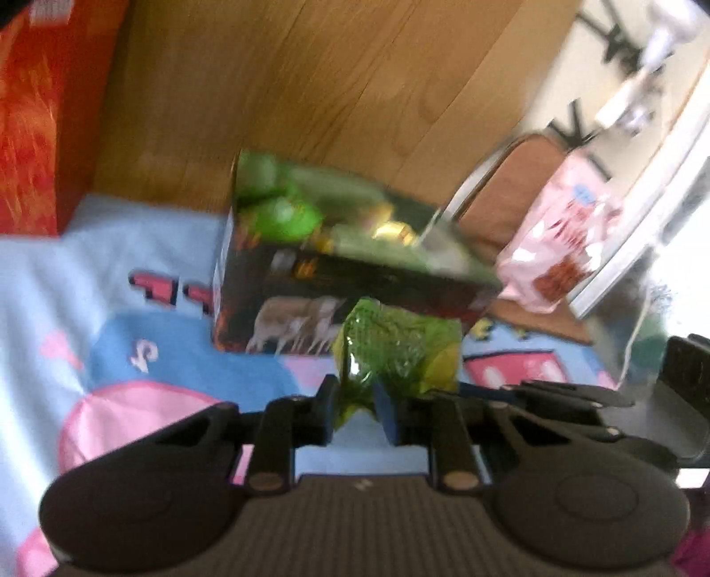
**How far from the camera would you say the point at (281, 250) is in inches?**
about 5.8 inches

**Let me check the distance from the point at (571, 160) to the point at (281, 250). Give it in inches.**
about 14.4 inches

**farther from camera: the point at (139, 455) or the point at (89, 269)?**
the point at (89, 269)

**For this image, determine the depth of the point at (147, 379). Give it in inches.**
about 5.7 inches

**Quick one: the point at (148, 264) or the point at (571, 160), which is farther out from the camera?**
the point at (571, 160)

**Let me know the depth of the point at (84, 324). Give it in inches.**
about 5.5 inches

